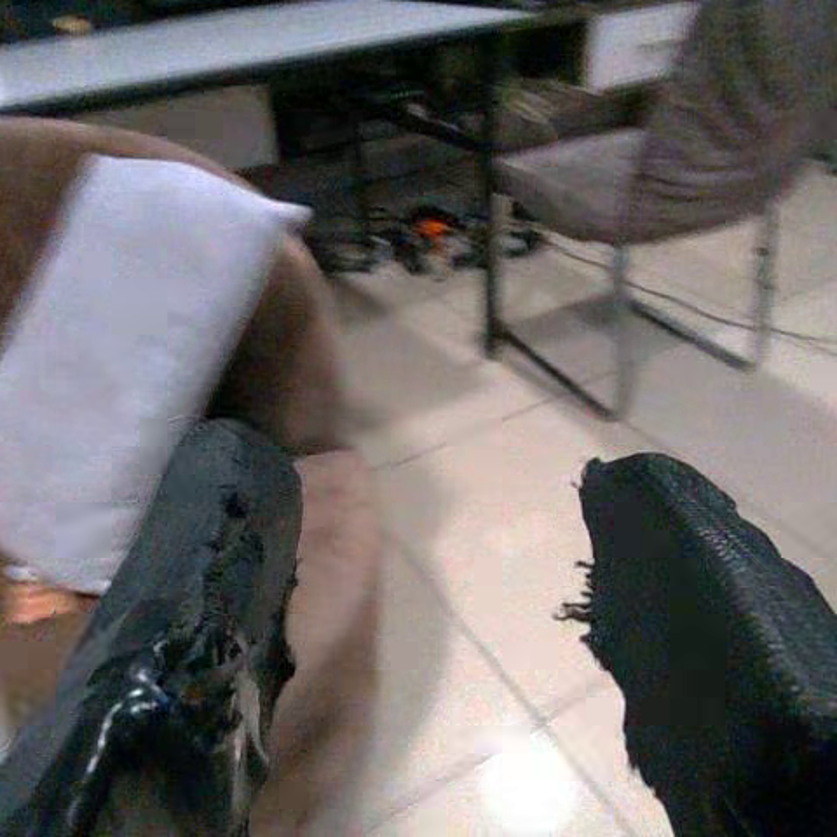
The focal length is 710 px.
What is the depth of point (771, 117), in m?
1.06
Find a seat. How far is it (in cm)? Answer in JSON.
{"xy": [733, 126], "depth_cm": 105.6}
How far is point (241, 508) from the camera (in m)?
0.07
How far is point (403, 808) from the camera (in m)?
0.83
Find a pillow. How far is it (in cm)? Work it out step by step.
Pixel: (47, 461)
Edge pixels: (2, 549), (204, 173)
Span in pixels = sqrt((204 - 2)^2 + (549 - 173)^2) = 427 px
True span ≈ 38.4 cm
Distance from the camera = focal length * true span / span in pixels = 710 * 38.4 / 427 = 63.9 cm
